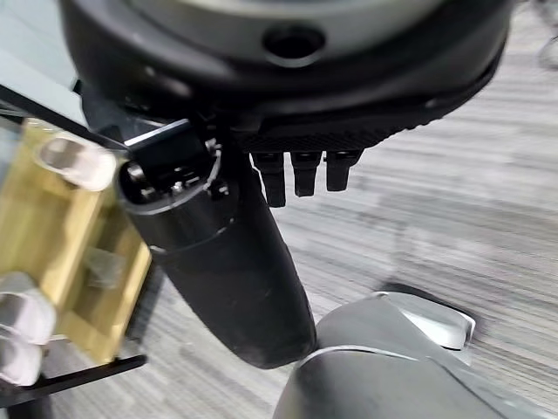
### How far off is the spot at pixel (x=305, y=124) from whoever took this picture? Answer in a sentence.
It's roughly 0.06m from the lens.

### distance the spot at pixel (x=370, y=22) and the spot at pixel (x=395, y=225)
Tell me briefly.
Estimated: 0.60m.

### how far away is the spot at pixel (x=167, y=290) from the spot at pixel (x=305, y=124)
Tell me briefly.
0.91m

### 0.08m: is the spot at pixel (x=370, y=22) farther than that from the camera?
nope

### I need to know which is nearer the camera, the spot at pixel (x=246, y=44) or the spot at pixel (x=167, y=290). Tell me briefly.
the spot at pixel (x=246, y=44)

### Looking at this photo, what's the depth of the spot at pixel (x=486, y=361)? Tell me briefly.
0.47m.

